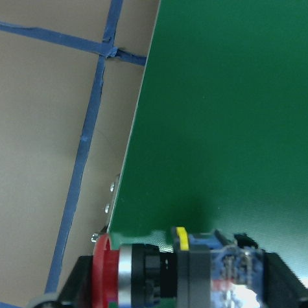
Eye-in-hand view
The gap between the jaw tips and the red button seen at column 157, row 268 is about 2.7 cm.
